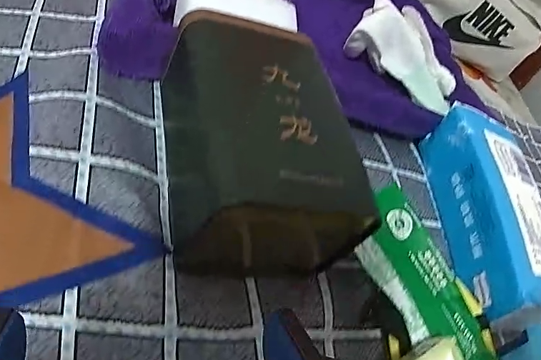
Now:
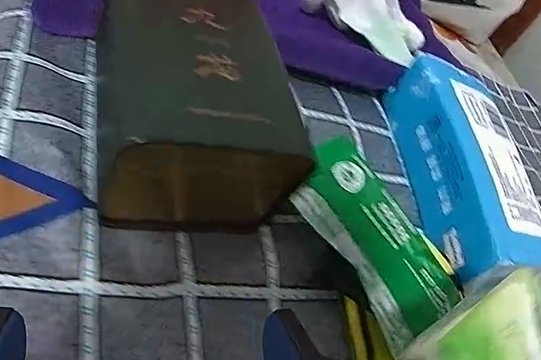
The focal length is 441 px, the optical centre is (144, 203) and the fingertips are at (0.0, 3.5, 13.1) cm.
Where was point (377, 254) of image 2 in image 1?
[420, 299]
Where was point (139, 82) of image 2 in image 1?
[228, 140]
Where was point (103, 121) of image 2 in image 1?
[183, 170]
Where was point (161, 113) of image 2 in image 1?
[252, 175]
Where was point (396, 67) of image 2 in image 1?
[433, 115]
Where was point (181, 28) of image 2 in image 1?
[260, 85]
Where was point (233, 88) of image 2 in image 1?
[311, 150]
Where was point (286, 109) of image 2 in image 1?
[354, 170]
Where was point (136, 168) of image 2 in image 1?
[224, 223]
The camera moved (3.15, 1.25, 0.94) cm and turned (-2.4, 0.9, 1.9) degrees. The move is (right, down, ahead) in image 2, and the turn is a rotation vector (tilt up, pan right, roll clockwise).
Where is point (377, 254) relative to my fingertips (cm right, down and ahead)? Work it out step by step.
Match in image 1: (420, 299)
Lens distortion: too large to triangulate
Depth: about 18.5 cm
Right of the camera: about 10.9 cm
Down from the camera: about 2.4 cm
Offset = (right, down, depth) - fingertips = (10.9, 2.4, 18.5) - (0.0, 3.5, 13.1) = (10.9, -1.1, 5.4) cm
Between the fingers? no
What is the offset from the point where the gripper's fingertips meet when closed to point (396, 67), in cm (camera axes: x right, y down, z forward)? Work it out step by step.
Match in image 1: (433, 115)
Lens distortion: too large to triangulate
Depth: about 26.5 cm
Right of the camera: about 18.0 cm
Down from the camera: about -9.7 cm
Offset = (right, down, depth) - fingertips = (18.0, -9.7, 26.5) - (0.0, 3.5, 13.1) = (18.0, -13.2, 13.4) cm
Between the fingers? no
